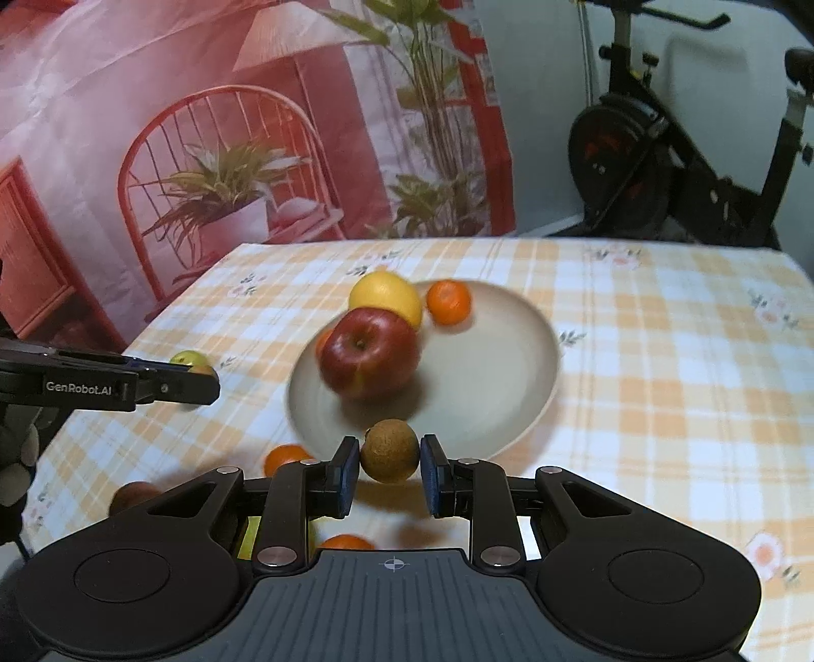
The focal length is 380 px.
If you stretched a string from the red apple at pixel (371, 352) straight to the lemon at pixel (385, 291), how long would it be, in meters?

approx. 0.074 m

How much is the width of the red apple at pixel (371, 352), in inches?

approx. 2.3 in

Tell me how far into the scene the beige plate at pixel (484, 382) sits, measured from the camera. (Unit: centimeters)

approx. 26.0 cm

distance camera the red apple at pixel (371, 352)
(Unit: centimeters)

approx. 23.2 cm

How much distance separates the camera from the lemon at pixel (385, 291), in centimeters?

approx. 28.8 cm

